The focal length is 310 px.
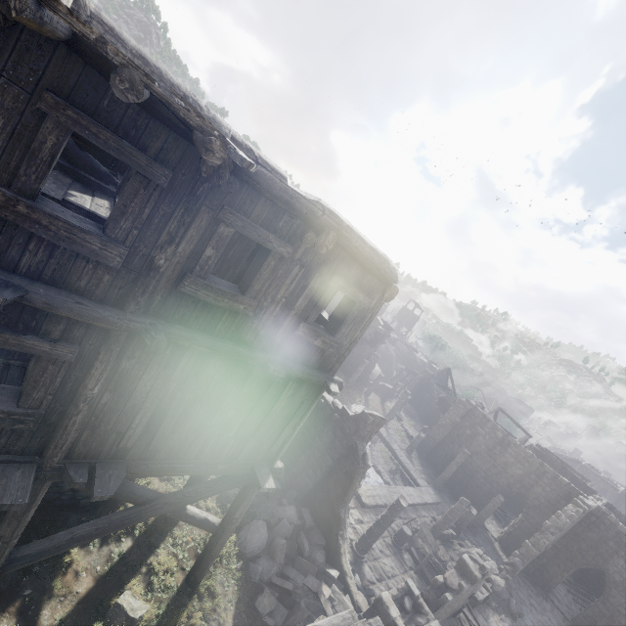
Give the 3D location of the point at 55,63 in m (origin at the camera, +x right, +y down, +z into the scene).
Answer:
(-2.59, -2.51, 3.14)

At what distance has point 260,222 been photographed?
193 inches

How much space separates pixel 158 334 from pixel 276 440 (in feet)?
14.0

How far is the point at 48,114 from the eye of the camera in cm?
325

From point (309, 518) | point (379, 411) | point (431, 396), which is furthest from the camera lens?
point (431, 396)

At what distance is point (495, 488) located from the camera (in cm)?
2508

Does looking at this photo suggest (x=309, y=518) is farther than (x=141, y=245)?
Yes

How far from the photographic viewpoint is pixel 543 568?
2158 centimetres

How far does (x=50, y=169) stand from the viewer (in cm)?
345

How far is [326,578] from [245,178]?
42.6 feet

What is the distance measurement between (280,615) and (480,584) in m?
9.10

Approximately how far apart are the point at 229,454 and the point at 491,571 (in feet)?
40.3

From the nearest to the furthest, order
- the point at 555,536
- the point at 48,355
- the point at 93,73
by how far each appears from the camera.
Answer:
the point at 93,73, the point at 48,355, the point at 555,536

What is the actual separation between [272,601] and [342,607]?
8.18 ft

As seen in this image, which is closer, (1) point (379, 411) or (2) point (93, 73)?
(2) point (93, 73)

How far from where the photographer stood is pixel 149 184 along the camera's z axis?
395 cm

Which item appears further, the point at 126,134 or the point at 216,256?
the point at 216,256

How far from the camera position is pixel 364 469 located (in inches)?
498

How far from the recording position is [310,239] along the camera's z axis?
5.29 metres

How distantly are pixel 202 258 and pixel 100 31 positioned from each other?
2578 mm

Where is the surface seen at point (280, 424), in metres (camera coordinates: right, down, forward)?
(-0.78, 2.64, 7.43)

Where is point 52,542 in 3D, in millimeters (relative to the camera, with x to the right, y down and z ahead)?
(-4789, 4214, 5750)

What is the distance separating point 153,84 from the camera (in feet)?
8.43
